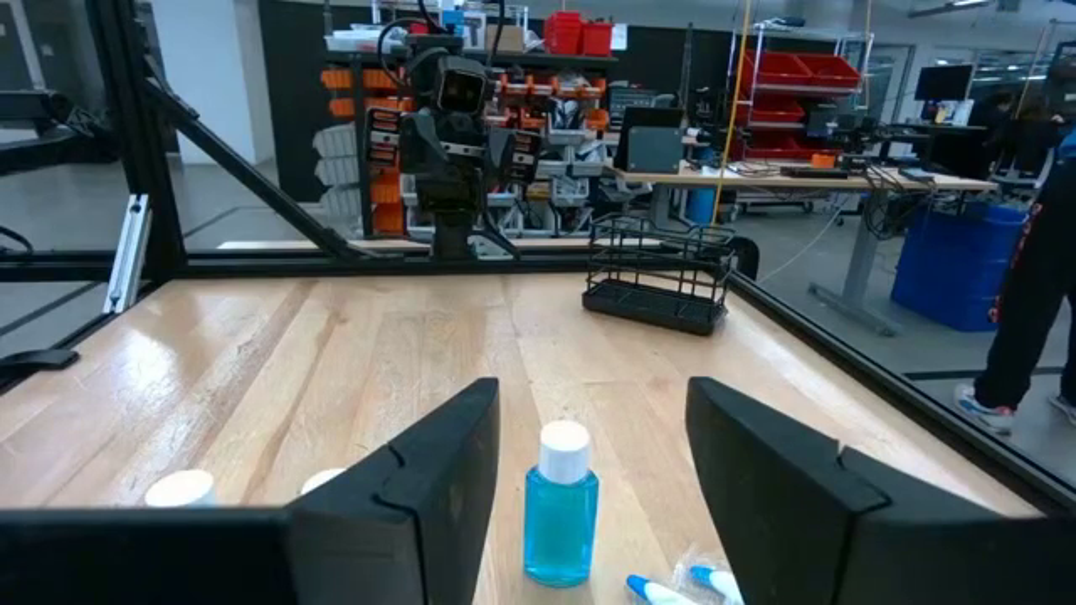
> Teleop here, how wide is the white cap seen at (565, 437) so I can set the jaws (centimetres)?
2.3
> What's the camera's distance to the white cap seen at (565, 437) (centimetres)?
25.9
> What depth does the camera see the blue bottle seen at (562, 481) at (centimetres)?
25.7
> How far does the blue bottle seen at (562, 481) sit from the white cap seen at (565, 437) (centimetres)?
2.1
